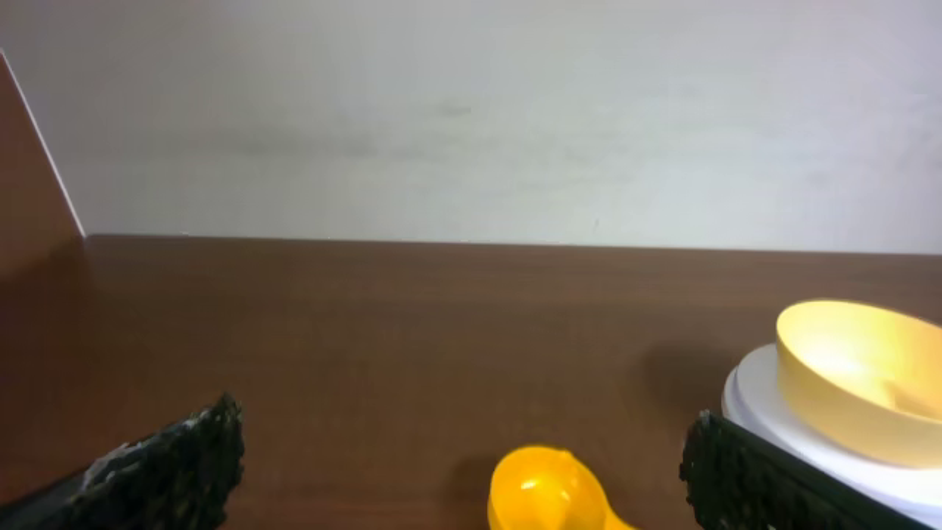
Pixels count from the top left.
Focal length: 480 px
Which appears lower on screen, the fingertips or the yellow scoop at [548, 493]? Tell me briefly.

In the image, the yellow scoop at [548, 493] appears lower than the fingertips.

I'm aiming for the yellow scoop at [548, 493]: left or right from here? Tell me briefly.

Right, that's it.

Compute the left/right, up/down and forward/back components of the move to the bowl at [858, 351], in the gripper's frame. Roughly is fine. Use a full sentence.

It's 275 millimeters to the right, 130 millimeters down and 205 millimeters forward.

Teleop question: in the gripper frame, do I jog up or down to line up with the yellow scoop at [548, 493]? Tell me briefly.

It's down in the gripper's frame.

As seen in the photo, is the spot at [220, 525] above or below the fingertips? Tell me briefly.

The spot at [220, 525] appears below the fingertips in the photo.

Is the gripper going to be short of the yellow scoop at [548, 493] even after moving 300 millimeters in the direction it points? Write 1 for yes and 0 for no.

0

